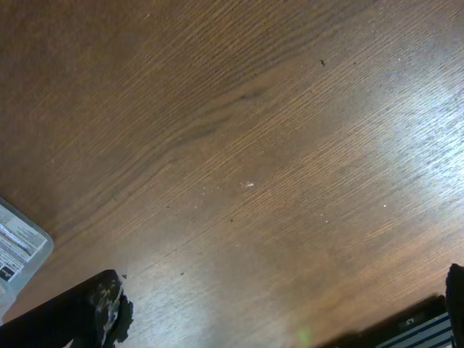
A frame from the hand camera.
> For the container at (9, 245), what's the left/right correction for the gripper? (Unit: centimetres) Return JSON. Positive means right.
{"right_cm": -22.8}
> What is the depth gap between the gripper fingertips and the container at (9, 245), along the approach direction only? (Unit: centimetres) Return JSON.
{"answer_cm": 14.5}
